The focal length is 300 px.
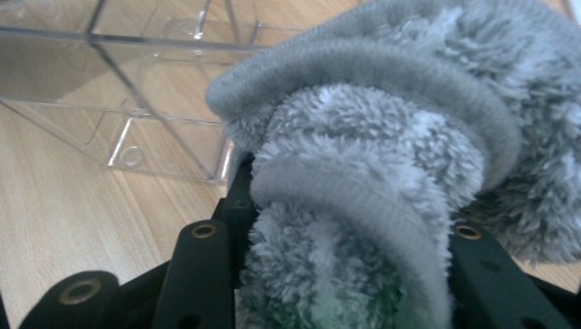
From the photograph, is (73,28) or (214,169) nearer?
(214,169)

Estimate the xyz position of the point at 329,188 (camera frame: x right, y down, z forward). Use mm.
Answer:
(8, 5, 63)

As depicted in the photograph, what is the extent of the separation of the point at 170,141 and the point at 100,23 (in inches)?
5.75

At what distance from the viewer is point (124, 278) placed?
17.4 cm

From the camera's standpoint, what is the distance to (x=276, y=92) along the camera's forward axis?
0.073 metres

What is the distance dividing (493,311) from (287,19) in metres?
0.255

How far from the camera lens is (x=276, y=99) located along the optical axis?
2.92 inches

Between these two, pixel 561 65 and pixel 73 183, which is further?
pixel 73 183

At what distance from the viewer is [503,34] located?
0.205ft

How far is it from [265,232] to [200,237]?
16 mm

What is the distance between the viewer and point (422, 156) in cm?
6.4

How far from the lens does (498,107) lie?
2.52 inches

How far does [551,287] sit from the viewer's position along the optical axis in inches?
2.50

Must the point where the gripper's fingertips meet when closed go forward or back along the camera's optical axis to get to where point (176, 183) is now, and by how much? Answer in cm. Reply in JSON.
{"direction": "forward", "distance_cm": 8.5}

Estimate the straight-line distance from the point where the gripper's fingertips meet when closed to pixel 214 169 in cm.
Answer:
10.6

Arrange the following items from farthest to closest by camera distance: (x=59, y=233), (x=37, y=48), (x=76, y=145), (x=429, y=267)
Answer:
(x=37, y=48), (x=76, y=145), (x=59, y=233), (x=429, y=267)

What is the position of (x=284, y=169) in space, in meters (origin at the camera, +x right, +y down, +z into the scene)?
(-0.001, 0.001, 0.067)

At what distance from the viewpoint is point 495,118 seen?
0.212 ft

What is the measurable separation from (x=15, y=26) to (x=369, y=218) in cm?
35.6

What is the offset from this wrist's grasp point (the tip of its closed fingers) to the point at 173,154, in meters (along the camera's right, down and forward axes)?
(-0.090, -0.013, 0.094)

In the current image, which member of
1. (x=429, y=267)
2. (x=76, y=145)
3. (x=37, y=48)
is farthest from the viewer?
(x=37, y=48)

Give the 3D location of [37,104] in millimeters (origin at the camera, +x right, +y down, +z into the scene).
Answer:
(-195, -46, 228)

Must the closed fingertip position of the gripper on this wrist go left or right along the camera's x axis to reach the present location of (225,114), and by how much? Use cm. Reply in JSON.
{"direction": "left", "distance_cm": 2.6}

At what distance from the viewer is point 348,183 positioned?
6.2cm

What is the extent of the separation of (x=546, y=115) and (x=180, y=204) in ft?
0.599

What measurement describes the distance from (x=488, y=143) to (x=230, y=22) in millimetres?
242

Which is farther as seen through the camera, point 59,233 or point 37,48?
point 37,48
